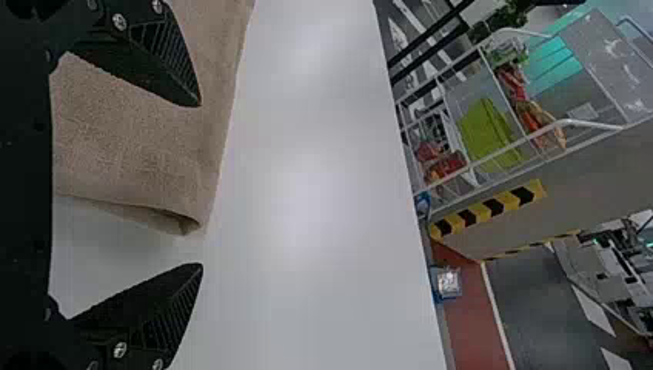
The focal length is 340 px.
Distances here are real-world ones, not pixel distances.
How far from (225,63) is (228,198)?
6.64 inches

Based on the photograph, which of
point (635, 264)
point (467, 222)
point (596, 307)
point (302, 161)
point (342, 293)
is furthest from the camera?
point (635, 264)

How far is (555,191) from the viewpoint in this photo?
2025mm

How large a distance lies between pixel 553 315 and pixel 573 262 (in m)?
2.714

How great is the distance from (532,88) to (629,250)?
29.692 ft

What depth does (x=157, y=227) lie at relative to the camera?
25.4cm

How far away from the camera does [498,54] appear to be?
1.815 meters

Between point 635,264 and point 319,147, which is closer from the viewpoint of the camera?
point 319,147

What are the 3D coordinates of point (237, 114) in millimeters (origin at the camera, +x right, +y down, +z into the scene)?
(-109, -80, 390)

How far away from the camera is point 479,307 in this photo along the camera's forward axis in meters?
2.562

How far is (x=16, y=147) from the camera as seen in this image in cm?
9.1

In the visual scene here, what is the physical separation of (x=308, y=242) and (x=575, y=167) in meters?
2.116

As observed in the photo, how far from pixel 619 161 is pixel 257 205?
2.190m

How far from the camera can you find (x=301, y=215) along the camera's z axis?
0.392 metres

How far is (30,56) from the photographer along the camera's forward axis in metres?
0.094

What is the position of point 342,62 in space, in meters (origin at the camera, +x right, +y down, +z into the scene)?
(0.022, -0.246, 0.678)

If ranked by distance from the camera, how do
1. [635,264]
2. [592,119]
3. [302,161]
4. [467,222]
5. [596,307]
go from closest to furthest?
[302,161]
[592,119]
[467,222]
[596,307]
[635,264]

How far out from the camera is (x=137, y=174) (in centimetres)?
25.2

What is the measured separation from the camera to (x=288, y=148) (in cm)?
43.1

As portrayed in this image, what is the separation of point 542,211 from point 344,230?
2.257 metres

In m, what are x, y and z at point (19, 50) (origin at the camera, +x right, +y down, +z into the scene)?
(-0.086, -0.037, 0.092)

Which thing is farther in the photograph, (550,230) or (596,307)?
(596,307)

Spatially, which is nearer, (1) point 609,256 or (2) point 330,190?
(2) point 330,190
